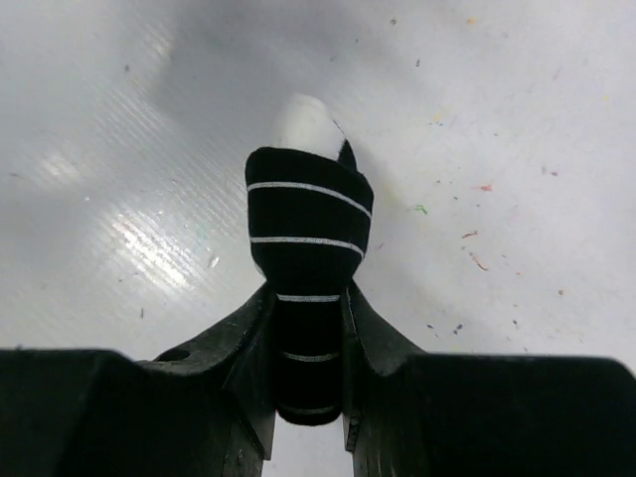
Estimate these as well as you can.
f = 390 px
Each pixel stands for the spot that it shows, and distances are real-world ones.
Between pixel (123, 345) and pixel (198, 210), the distance is 3.1in.
The estimated depth of pixel (389, 37) from the camera is 8.3in.
The camera depth at pixel (69, 69) is 7.7in.
The range from the camera to pixel (123, 345) is 7.8in.
The vector from pixel (251, 445) to pixel (556, 143) has a length of 8.7in.
Depth-wise, of pixel (198, 210) and pixel (251, 445), the nearer is pixel (251, 445).
Pixel (556, 143) sits 8.6in from the camera.
